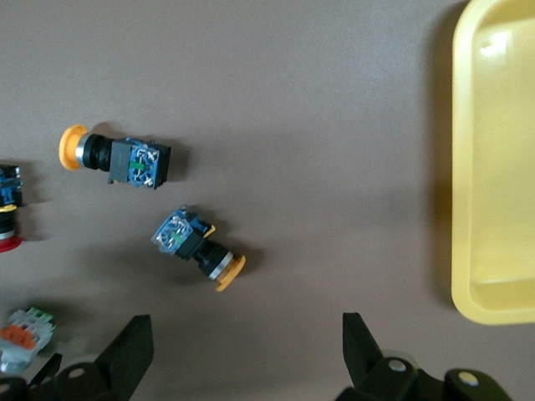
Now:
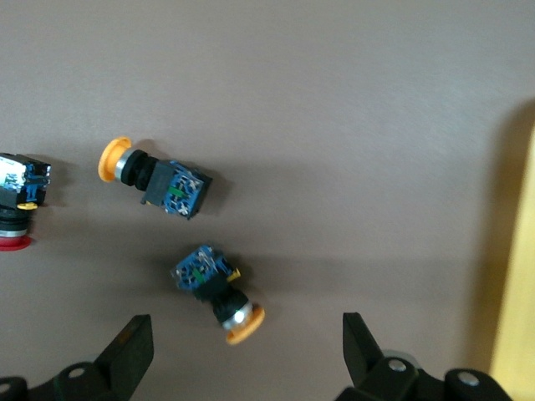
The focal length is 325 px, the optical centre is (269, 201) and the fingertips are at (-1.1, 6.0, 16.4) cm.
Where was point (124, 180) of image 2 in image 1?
[87, 164]
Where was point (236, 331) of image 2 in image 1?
[221, 279]
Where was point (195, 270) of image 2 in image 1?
[173, 233]
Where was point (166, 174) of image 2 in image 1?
[124, 151]
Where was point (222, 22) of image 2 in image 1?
out of view
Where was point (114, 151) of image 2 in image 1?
[71, 140]
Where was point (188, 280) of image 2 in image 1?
[169, 243]
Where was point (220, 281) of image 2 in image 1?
[197, 239]
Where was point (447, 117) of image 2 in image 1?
[375, 41]
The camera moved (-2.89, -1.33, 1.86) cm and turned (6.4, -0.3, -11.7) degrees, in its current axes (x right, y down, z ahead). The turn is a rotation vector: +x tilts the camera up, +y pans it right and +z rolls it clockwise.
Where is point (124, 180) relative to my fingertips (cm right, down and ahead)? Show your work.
Match in image 1: (87, 164)
Lens distortion: small
Without the rotation = (87, 164) rotated by (-6.4, 0.3, 11.7) degrees = (99, 165)
Disparity in x = 99 - 124 = -25 px
Pixels from centre = 99 - 269 = -170 px
Depth = (focal length * move right - pixels from centre * move ahead) / disparity = (325 * (-2.89) - (-170) * 1.86) / (-25) = (-939.25 - (-316.2)) / (-25) = -623.05 / (-25) = 24.9 cm
Right of the camera = (x - centre x) * depth / focal length = (124 - 269) * 24.9 / 325 = -11.1 cm
Down from the camera = (y - centre y) * depth / focal length = (180 - 201) * 24.9 / 325 = -1.6 cm
From the fingertips = (right, down, depth) - fingertips = (-11.1, -1.6, 24.9) - (-1.1, 6.0, 16.4) = (-10.0, -7.6, 8.5) cm
Between the fingers? no
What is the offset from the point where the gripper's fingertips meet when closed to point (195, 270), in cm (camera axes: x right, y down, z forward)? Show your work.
Match in image 1: (173, 233)
Lens distortion: small
Without the rotation = (173, 233) rotated by (-6.4, 0.3, 11.7) degrees = (165, 249)
Disparity in x = 165 - 195 = -30 px
Pixels from centre = 165 - 269 = -104 px
Depth = (focal length * move right - pixels from centre * move ahead) / disparity = (325 * (-2.89) - (-104) * 1.86) / (-30) = (-939.25 - (-193.44)) / (-30) = -745.81 / (-30) = 24.9 cm
Right of the camera = (x - centre x) * depth / focal length = (195 - 269) * 24.9 / 325 = -5.7 cm
Down from the camera = (y - centre y) * depth / focal length = (270 - 201) * 24.9 / 325 = 5.3 cm
From the fingertips = (right, down, depth) - fingertips = (-5.7, 5.3, 24.9) - (-1.1, 6.0, 16.4) = (-4.6, -0.7, 8.5) cm
Between the fingers? no
